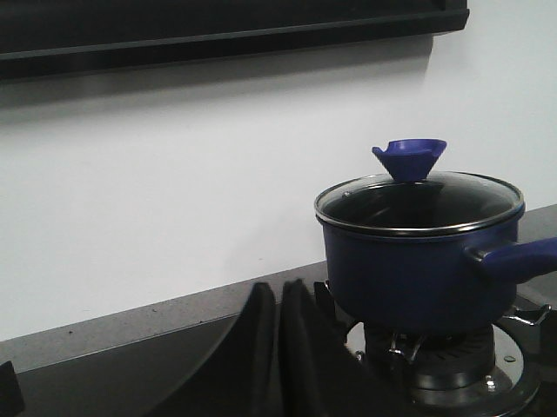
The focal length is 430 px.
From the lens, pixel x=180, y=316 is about 54.7 cm away.
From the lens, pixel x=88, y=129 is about 51.6 cm away.
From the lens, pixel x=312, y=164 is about 60.2 cm away.
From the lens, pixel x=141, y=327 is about 53.7 cm away.
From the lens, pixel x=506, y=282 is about 28.5 cm away.
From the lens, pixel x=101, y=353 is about 48.7 cm away.
